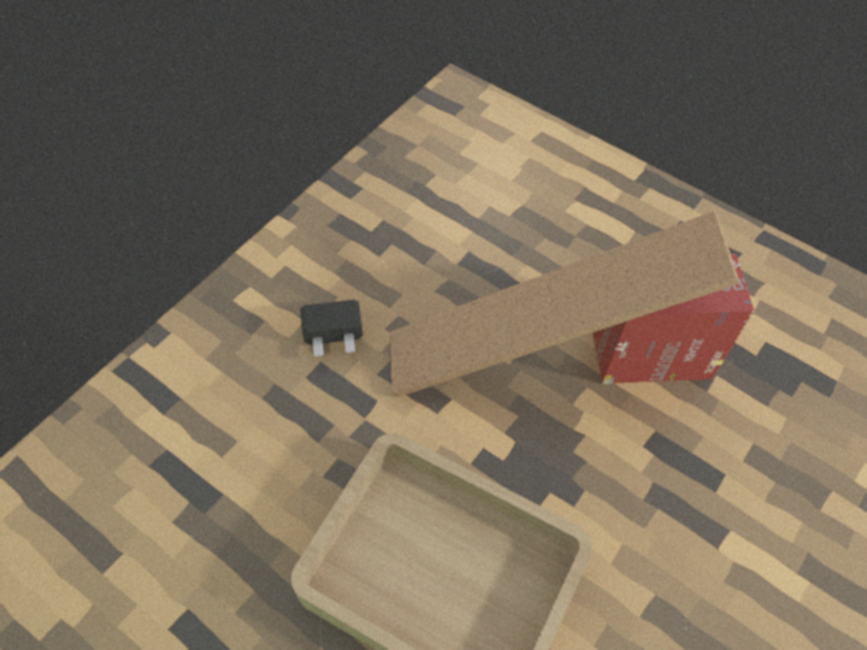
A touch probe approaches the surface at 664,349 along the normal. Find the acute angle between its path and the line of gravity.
Approx. 90°
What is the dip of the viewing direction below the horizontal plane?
Approx. 57°
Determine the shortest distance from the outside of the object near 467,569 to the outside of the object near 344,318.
Approx. 7 centimeters
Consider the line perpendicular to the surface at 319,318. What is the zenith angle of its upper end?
Approx. 0°
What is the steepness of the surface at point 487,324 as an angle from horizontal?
Approx. 31°
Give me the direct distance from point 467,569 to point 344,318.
Approx. 19 centimeters
